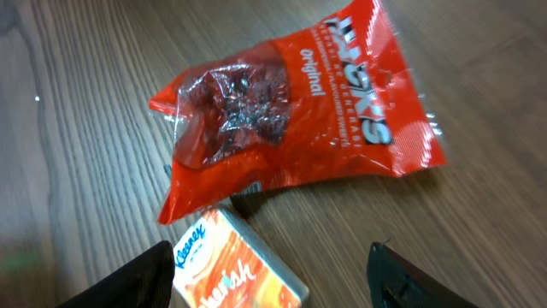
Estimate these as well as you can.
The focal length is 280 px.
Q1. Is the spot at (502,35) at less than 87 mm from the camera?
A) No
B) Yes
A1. A

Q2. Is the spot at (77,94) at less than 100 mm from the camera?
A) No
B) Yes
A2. A

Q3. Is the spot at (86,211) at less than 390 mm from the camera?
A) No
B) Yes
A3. B

